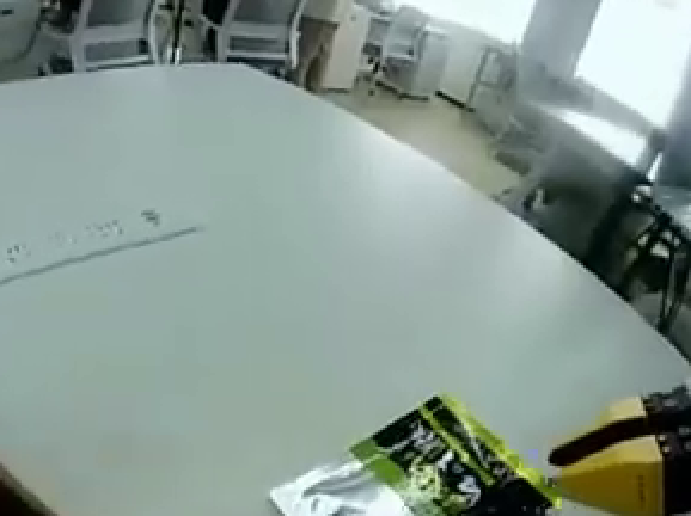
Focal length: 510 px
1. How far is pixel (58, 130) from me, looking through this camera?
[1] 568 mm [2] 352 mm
1
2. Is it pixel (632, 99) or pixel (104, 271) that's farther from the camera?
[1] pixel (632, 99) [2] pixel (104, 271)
1
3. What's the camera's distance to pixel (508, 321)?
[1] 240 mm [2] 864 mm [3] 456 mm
3
